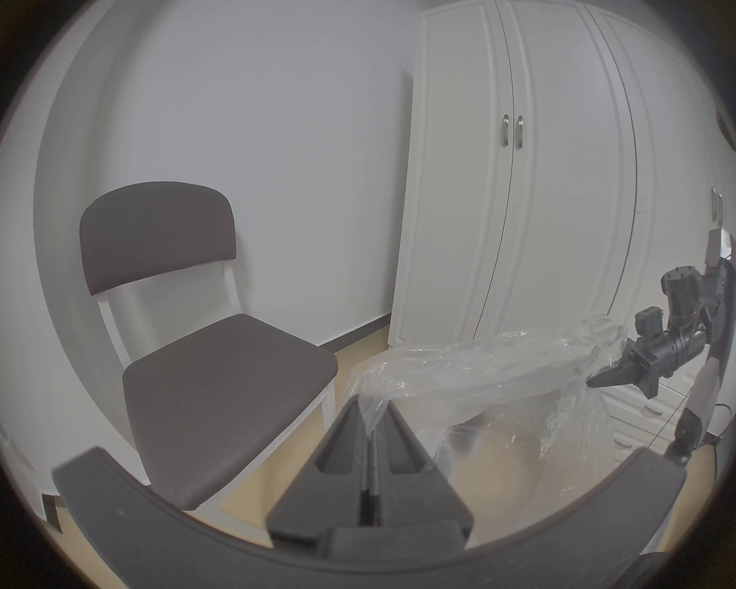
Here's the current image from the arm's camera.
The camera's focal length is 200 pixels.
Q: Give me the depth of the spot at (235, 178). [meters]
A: 0.480 meters
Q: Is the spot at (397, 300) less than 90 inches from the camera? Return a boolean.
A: true
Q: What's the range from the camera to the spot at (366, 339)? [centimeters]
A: 121.9 centimeters
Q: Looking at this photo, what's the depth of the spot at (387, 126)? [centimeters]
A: 79.9 centimeters
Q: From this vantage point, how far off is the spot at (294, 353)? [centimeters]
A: 39.0 centimeters
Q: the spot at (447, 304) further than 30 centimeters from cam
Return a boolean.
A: true
